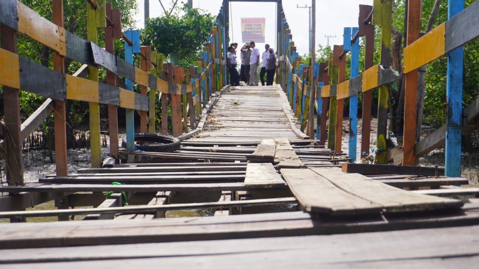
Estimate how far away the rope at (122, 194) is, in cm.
284.6
